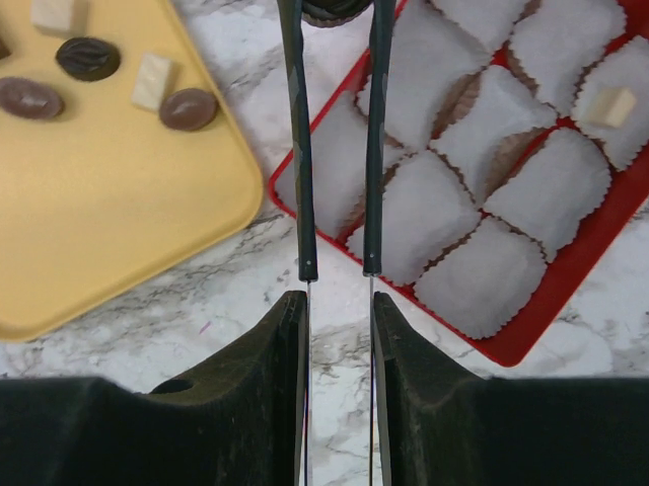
The chocolate @ <86, 56> — how wide is it in reality?
(A) 15 mm
(B) 26 mm
B
How much is the distance from the yellow plastic tray @ <74, 201> to the chocolate @ <86, 56>?
(A) 30 mm
(B) 53 mm
(C) 95 mm
C
Report the depth value at the chocolate @ <86, 56>.
(A) 125 mm
(B) 268 mm
(C) 1231 mm
(D) 575 mm
B
